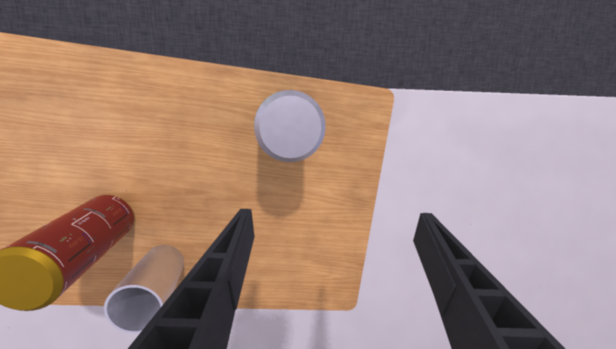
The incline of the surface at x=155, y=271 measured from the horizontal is 88°.
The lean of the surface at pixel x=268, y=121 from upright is 90°.
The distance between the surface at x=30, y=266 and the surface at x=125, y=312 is 11.4 cm.
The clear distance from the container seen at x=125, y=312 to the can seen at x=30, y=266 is 2.9 cm.
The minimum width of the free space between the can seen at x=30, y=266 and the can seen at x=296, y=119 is 17.4 cm.
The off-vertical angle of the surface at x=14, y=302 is 90°.
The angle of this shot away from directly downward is 16°.
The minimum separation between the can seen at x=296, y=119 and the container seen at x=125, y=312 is 17.4 cm.
